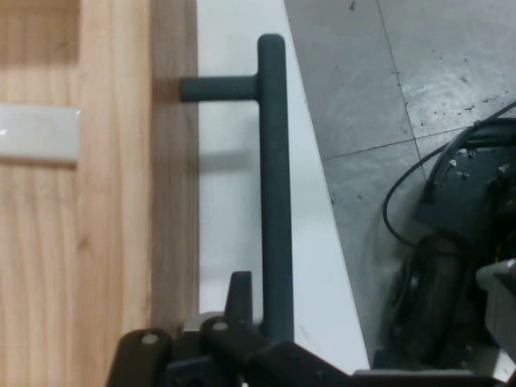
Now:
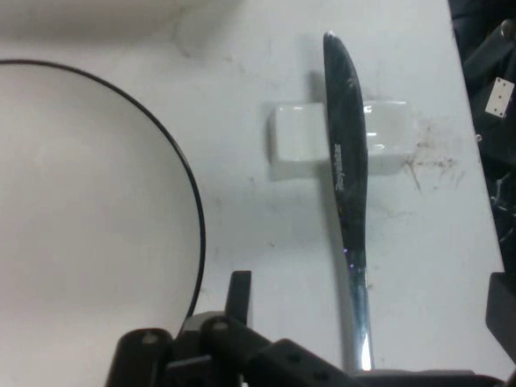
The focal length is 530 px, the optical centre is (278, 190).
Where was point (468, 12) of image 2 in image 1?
[478, 214]
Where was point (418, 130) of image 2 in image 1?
out of view
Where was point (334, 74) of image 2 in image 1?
out of view
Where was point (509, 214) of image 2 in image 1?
out of view
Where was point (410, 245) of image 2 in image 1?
out of view
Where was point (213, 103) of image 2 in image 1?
out of view
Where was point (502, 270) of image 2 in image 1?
out of view
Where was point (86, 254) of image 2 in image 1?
out of view
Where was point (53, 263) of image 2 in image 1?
out of view
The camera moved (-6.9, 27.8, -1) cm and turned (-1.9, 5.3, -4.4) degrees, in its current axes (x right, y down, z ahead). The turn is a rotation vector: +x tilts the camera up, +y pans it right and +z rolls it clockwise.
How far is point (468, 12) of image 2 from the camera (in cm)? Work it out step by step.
In image 1: (478, 214)
Lens distortion: small
Corrected for the turn = (478, 214) rotated by (1.9, -5.3, 4.4) degrees = (422, 209)
Shift in y = 209 - 12 = 197 px
Pixels from centre = 209 - 190 = 19 px
Depth = (focal length * move down - pixels from centre * move ahead) / shift = (530 * 27.8 - 19 * (-1)) / 197 = (14734 - (-19)) / 197 = 14753 / 197 = 74.9 cm
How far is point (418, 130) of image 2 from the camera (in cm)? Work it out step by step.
In image 1: out of view, so can't triangulate
Depth by eye ≈ 29.2 cm
